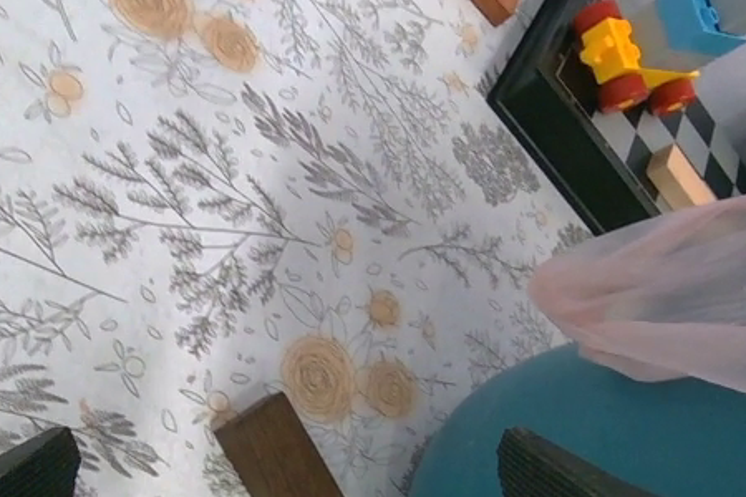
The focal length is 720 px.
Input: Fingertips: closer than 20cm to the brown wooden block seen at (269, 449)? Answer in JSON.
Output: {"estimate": true}
